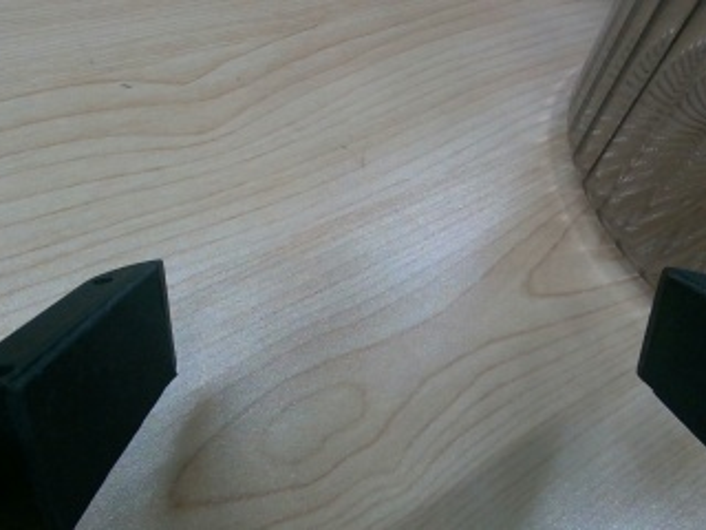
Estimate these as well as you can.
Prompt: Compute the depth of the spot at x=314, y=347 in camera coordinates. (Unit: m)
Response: 0.115 metres

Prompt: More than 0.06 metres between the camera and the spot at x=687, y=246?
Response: Yes

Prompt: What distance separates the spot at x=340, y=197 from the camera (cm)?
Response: 14.0 centimetres

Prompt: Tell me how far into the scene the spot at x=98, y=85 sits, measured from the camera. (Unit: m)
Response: 0.156 metres

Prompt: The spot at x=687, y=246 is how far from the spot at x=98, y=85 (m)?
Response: 0.180 metres

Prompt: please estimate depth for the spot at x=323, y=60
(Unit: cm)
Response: 17.4 centimetres

